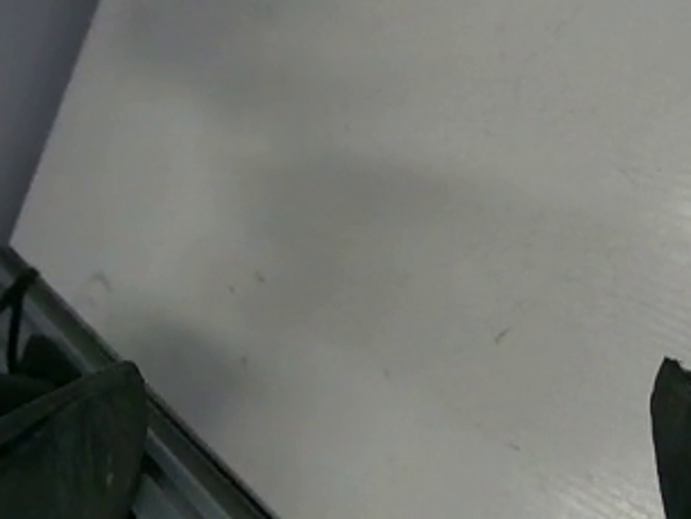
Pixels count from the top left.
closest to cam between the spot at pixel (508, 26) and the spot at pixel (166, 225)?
The spot at pixel (508, 26)
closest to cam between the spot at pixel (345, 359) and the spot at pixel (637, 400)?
The spot at pixel (637, 400)
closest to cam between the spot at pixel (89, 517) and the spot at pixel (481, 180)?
The spot at pixel (89, 517)
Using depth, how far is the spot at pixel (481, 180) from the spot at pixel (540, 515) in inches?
4.9 in
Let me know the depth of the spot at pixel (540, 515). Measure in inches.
10.5 in
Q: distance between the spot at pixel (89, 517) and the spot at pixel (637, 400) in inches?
6.8 in
